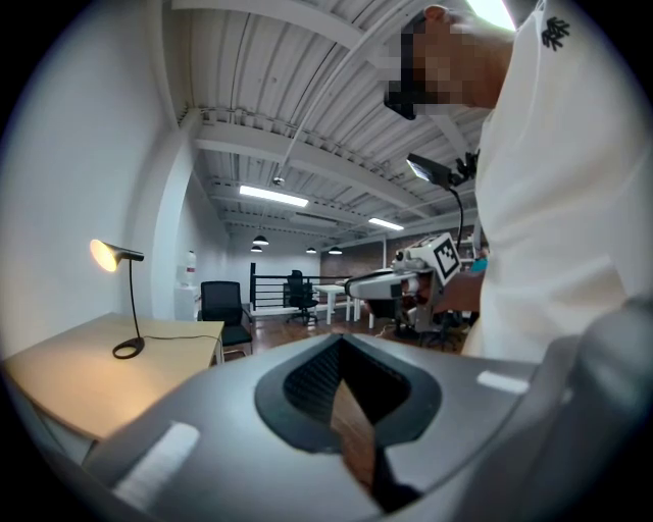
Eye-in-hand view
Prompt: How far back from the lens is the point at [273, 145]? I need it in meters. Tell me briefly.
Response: I'd say 1.53 metres.

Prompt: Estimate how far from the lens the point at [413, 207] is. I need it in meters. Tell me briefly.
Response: Maybe 2.86 metres.

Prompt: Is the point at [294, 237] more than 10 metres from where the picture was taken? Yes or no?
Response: No

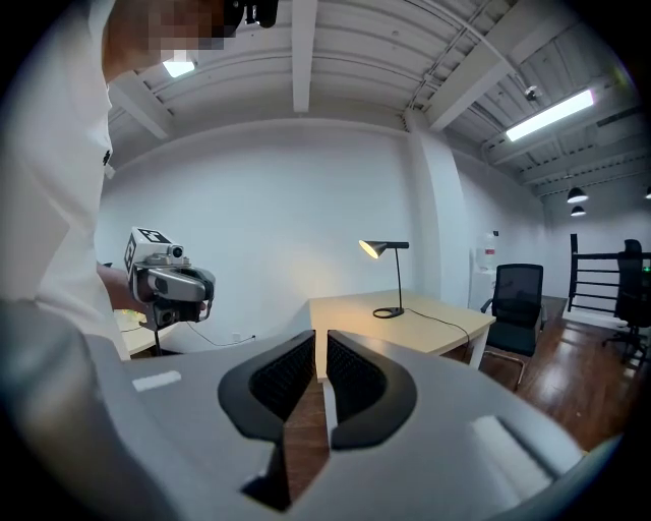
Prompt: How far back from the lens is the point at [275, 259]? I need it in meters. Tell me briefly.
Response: I'd say 1.25 metres.

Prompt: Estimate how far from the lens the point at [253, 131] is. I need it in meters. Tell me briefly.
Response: Maybe 1.21 metres.

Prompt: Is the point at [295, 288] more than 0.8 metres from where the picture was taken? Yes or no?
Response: Yes

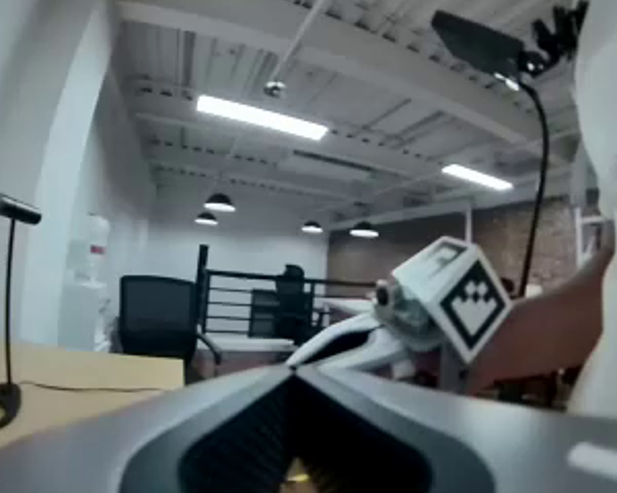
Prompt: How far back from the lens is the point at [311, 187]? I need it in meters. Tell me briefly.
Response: I'd say 4.33 metres.

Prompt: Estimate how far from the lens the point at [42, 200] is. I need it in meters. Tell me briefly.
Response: Maybe 1.03 metres.

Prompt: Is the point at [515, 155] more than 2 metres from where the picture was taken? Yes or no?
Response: Yes

